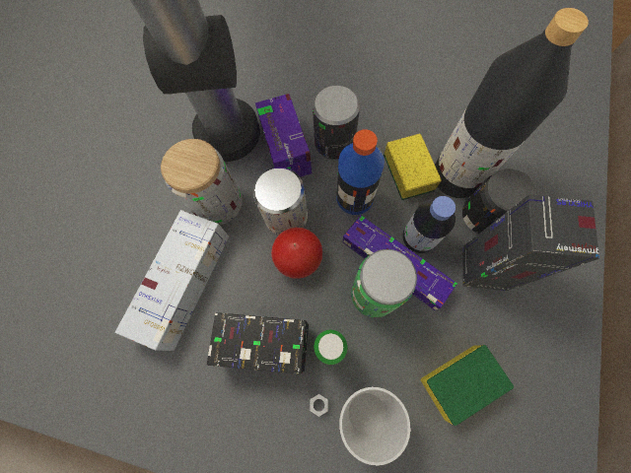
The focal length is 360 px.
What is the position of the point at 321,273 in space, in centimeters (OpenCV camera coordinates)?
(1.0, 6.0, 58.9)

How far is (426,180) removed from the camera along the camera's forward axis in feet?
1.93

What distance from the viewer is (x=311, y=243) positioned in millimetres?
534

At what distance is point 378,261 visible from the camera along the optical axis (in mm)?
439

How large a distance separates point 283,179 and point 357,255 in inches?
7.02

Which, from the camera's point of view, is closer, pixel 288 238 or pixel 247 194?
pixel 288 238

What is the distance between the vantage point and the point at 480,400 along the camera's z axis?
487 mm

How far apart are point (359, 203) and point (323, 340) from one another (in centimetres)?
22.9

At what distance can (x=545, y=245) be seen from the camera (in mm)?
380

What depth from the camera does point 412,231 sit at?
541mm

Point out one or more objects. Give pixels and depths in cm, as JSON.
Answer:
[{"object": "can", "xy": [334, 119], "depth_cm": 54.9}, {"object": "jar", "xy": [384, 283], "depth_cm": 43.1}, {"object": "nut", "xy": [314, 409], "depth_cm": 51.5}, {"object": "box", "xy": [531, 243], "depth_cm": 38.2}]

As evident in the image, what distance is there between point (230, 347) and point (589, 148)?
69.2 cm

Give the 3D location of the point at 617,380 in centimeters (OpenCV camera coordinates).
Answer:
(52.0, 24.8, 62.2)

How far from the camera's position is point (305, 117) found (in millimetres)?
681

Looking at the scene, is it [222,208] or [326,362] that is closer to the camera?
[326,362]

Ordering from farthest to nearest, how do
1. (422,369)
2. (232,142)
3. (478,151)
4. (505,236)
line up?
(232,142) → (422,369) → (478,151) → (505,236)

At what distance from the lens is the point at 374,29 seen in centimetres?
74.2

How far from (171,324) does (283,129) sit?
1.135 feet
